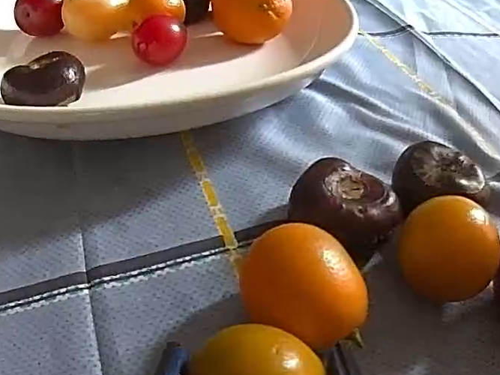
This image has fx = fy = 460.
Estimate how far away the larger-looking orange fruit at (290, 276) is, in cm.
13.5
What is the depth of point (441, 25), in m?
0.342
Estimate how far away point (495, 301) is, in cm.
15.6
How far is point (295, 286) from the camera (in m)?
0.126
